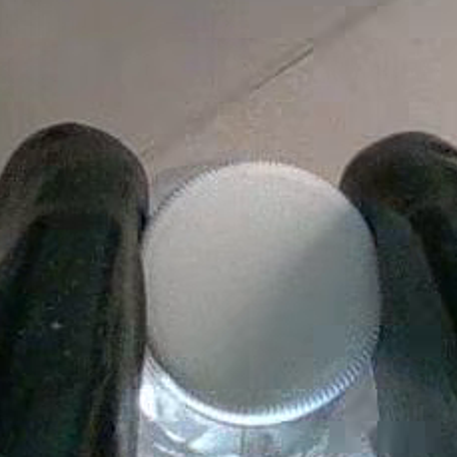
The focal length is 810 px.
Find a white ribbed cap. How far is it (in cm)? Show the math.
Position in the image: (262, 302)
Edge pixels: (253, 162), (270, 423)
Apparent size = √((270 − 253)² + (423 − 162)²) = 262 px
Actual size ≈ 2.8 cm
Distance from the camera = focal length × actual size / apparent size = 810 × 2.8 / 262 = 8.7 cm
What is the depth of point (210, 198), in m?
0.090
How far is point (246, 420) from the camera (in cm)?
8.3
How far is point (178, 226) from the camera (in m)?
0.088
